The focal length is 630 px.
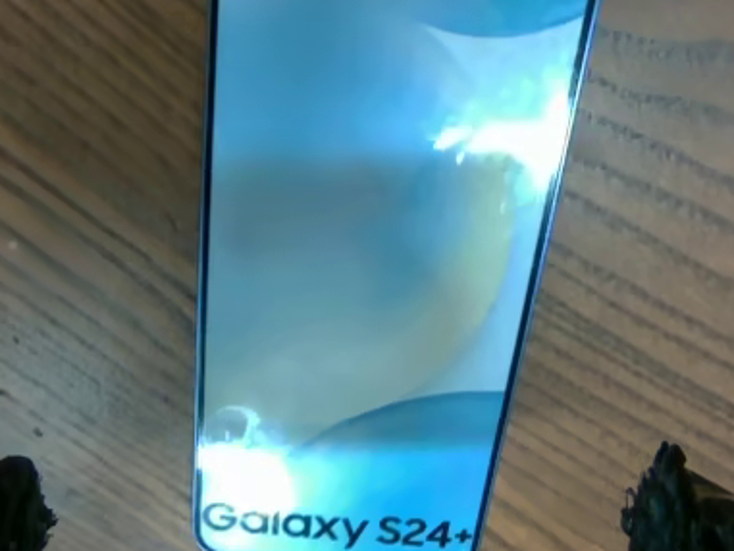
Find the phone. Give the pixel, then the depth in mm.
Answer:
(388, 253), 136 mm

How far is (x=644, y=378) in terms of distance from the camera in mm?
160

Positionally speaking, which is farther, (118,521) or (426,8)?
(118,521)

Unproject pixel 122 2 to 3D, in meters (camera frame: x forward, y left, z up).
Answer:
(0.125, 0.050, 0.056)

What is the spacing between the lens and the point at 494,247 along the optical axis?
5.40 inches

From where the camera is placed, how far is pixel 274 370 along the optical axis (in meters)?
0.14

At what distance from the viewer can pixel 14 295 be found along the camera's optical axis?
145 millimetres

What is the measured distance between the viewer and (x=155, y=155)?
0.14 m

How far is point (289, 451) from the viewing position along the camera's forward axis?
0.15 m

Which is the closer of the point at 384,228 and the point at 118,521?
the point at 384,228

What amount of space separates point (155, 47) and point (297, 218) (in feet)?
0.15

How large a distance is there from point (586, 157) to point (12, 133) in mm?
126

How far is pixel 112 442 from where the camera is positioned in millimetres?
159

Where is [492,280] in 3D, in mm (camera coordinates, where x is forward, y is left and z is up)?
(140, -28, -1)

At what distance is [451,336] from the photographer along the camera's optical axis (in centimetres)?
14.4

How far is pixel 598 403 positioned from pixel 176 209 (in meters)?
0.12

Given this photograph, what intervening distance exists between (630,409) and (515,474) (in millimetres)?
35

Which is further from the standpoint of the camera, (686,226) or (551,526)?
(551,526)
